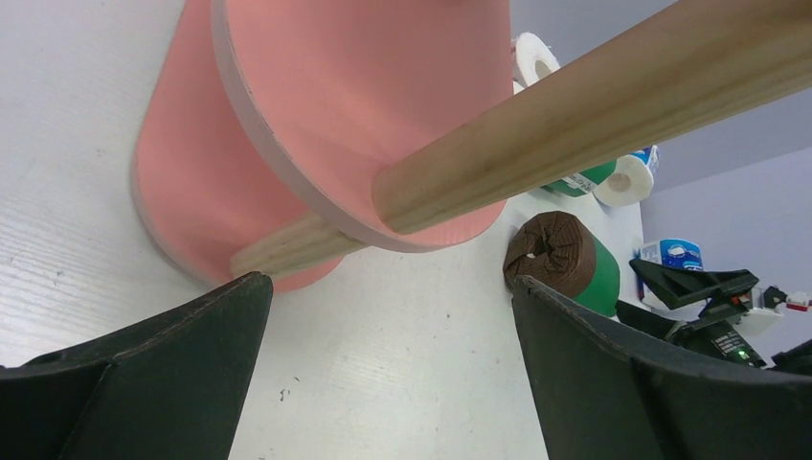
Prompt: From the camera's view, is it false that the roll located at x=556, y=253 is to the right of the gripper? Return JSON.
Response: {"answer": "no"}

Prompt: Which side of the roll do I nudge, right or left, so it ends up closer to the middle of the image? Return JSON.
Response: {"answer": "right"}

